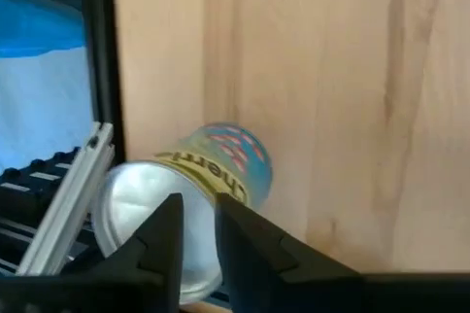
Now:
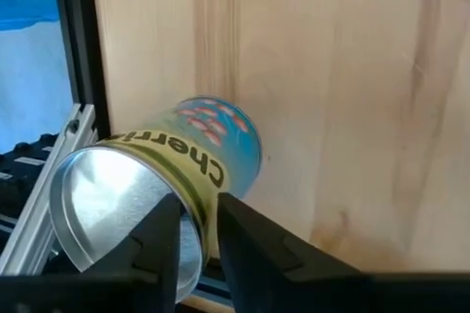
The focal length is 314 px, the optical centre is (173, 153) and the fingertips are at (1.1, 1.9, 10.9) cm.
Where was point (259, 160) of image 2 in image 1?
[269, 185]
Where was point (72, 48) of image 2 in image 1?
[95, 73]
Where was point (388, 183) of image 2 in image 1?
[370, 195]
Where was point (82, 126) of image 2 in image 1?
[101, 142]
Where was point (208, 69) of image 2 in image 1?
[214, 100]
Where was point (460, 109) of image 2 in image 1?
[425, 131]
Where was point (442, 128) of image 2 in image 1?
[412, 148]
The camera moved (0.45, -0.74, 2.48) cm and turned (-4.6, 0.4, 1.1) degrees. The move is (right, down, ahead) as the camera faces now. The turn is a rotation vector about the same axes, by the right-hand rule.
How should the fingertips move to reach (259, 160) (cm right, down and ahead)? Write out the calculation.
Same point in image 1: (269, 185)
Lens distortion: small
Corrected for the turn = (269, 185) rotated by (4.6, -0.4, -1.1) degrees = (267, 158)
Shift in x = 267 − 259 = 8 px, too small to triangulate
Estimated depth ≈ 16.5 cm
Right of the camera = (x − centre x) × depth / focal length = (259 − 173) × 16.5 / 314 = 4.5 cm
Down from the camera = (y − centre y) × depth / focal length = (160 − 153) × 16.5 / 314 = 0.4 cm
Offset = (right, down, depth) − fingertips = (4.5, 0.4, 16.5) − (1.1, 1.9, 10.9) = (3.4, -1.5, 5.6) cm
Between the fingers? no
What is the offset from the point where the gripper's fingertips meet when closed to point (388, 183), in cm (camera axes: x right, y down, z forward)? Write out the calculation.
Same point in image 1: (370, 195)
Lens distortion: small
Corrected for the turn = (370, 195) rotated by (4.6, -0.4, -1.1) degrees = (366, 166)
Shift in x = 366 − 388 = -22 px
Pixels from centre = 366 − 173 = 193 px
Depth = (focal length × move right − pixels from centre × move ahead) / shift = (314 × 0.45 − 193 × 2.48) / (-22) = (141.3 − 478.64) / (-22) = -337.34 / (-22) = 15.3 cm
Right of the camera ≈ 10.6 cm
Down from the camera ≈ 1.5 cm
Offset = (right, down, depth) − fingertips = (10.6, 1.5, 15.3) − (1.1, 1.9, 10.9) = (9.5, -0.4, 4.4) cm
Between the fingers? no
